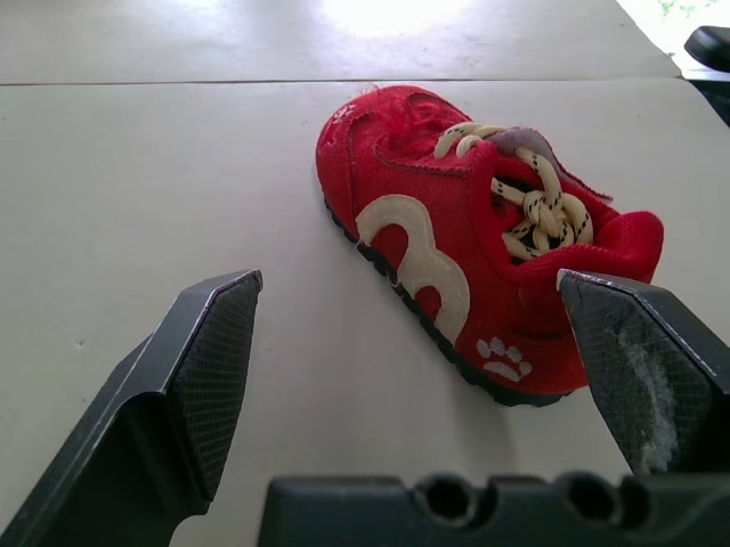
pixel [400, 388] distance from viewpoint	15.1 cm
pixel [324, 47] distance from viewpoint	31.2 cm
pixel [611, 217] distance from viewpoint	13.6 cm
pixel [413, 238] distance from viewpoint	14.5 cm
